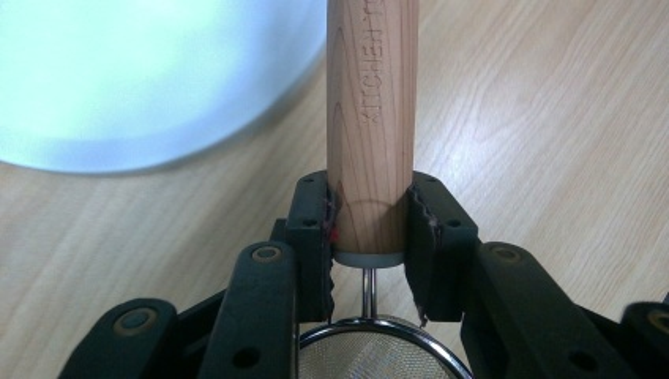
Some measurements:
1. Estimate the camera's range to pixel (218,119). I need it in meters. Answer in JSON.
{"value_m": 0.141}
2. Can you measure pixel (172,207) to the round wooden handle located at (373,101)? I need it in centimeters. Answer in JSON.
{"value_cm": 10.5}
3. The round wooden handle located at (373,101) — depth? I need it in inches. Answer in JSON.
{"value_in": 3.4}
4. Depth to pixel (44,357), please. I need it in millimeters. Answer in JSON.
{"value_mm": 141}
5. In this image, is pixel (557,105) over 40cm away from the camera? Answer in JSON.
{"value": false}
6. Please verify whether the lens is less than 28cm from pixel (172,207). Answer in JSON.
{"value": true}
